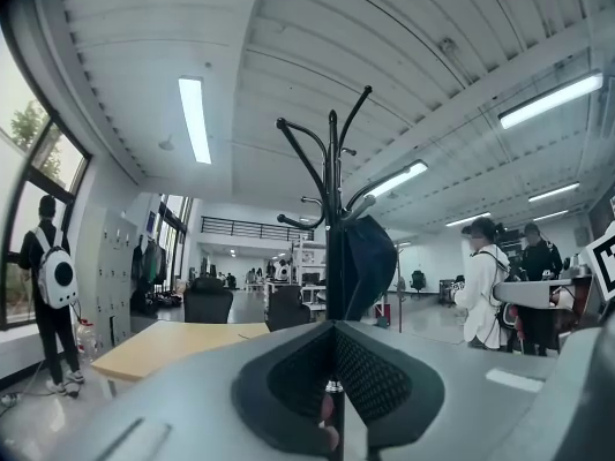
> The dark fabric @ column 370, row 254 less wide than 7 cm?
No
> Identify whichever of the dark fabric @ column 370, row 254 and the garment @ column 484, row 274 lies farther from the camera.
garment
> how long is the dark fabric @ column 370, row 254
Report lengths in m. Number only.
0.191
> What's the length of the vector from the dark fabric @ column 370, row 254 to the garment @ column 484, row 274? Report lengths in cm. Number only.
120.3
